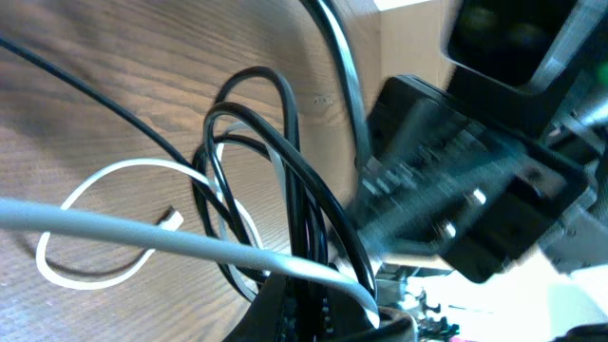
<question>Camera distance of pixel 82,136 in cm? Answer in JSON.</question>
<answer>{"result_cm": 18.5}</answer>
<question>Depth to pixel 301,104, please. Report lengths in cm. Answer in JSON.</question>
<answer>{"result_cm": 46.1}</answer>
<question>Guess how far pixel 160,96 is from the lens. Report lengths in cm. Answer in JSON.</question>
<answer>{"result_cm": 23.5}</answer>
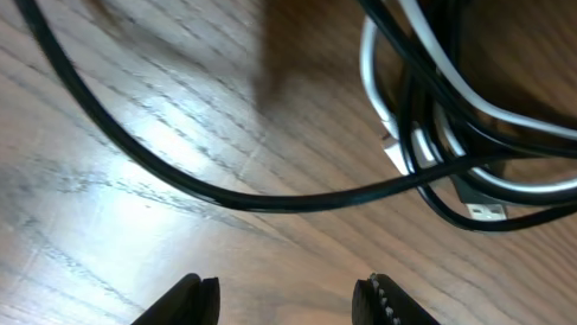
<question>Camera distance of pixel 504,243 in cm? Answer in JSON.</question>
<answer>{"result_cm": 15.8}</answer>
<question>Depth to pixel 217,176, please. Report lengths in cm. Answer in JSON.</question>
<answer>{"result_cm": 13.3}</answer>
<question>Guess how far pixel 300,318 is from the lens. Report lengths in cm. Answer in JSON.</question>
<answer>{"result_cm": 18.1}</answer>
